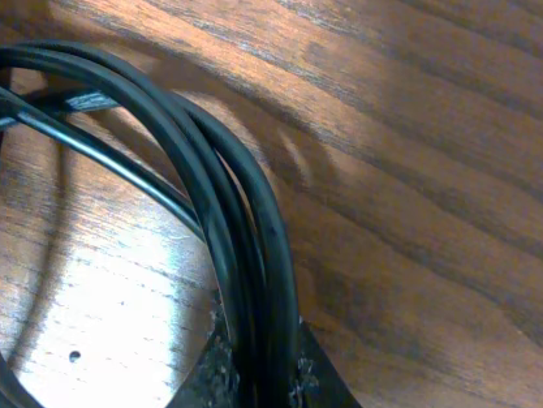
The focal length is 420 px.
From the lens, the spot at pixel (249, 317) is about 84 millimeters away.
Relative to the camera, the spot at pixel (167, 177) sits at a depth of 98 millimeters.
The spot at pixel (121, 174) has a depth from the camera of 94 millimeters.
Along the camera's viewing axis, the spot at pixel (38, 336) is 99 millimeters out.
